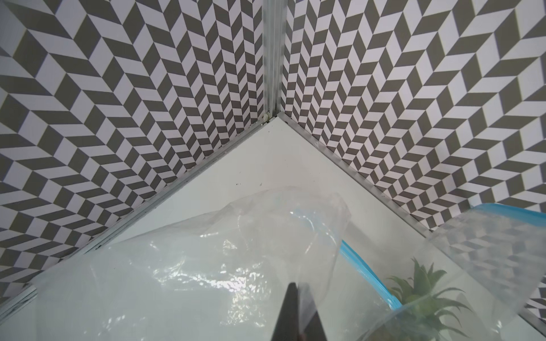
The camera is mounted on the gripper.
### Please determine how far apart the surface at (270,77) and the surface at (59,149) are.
~15.3 inches

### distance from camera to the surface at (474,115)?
~10.3 inches

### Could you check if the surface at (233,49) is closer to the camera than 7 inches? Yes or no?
No

